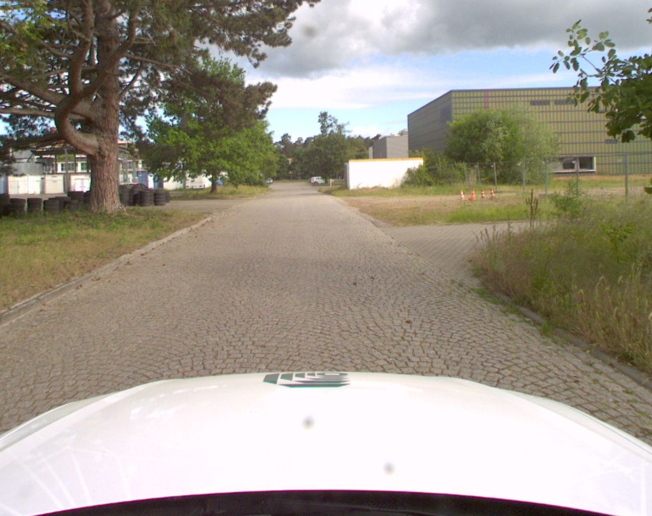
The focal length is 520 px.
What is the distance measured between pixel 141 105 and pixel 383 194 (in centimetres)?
1874

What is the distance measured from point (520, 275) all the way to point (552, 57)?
8.73 feet

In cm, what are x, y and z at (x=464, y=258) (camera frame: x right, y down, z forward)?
(247, -4, 958)

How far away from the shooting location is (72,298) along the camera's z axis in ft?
23.6

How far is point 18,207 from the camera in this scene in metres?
20.0

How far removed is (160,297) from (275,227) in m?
8.99

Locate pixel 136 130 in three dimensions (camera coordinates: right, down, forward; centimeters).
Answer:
(-842, -555, 2178)

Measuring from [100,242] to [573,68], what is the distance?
30.7ft

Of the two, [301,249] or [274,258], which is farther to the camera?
[301,249]

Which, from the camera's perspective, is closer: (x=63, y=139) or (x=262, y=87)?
(x=63, y=139)

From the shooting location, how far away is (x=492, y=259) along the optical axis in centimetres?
767

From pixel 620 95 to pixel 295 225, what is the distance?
36.5 feet

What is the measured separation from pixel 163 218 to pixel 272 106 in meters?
7.32

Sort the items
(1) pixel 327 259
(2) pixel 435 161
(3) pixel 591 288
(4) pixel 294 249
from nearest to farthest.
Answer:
(3) pixel 591 288, (1) pixel 327 259, (4) pixel 294 249, (2) pixel 435 161

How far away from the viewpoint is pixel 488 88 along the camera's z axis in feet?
182

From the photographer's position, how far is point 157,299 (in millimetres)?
6790

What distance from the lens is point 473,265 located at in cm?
864

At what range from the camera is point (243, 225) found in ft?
55.5

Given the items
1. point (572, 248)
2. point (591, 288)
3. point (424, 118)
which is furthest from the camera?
point (424, 118)

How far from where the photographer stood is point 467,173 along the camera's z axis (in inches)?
1657

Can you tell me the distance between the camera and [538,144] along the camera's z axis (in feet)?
135

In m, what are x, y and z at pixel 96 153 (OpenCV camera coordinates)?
(-7.67, -3.42, 16.49)

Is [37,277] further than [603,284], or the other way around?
[37,277]
